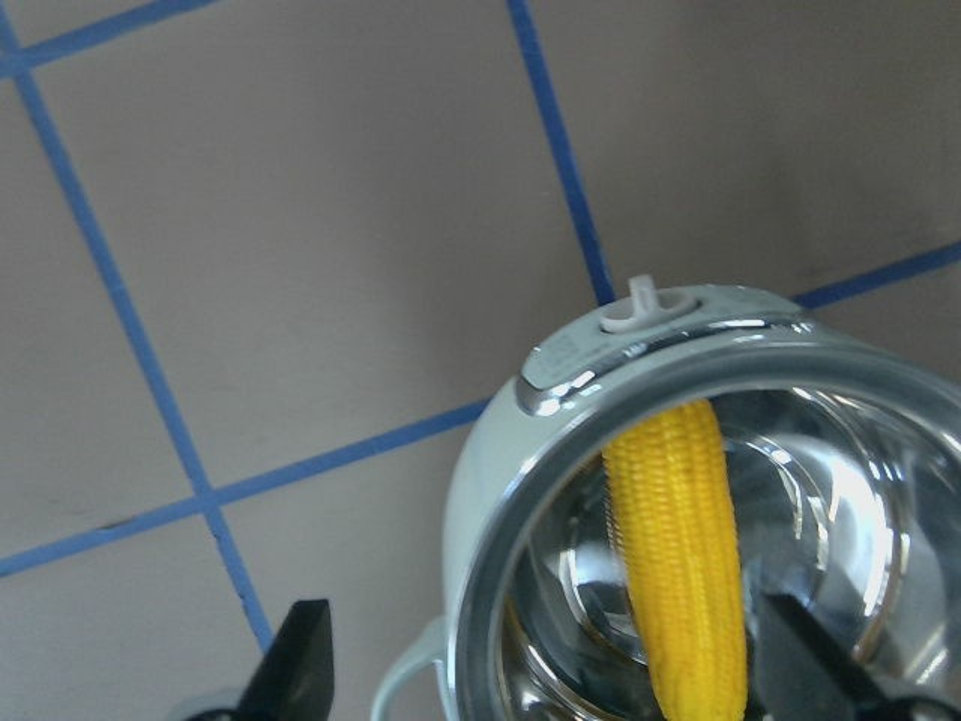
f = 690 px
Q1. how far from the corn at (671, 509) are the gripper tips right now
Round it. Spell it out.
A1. Fifteen centimetres

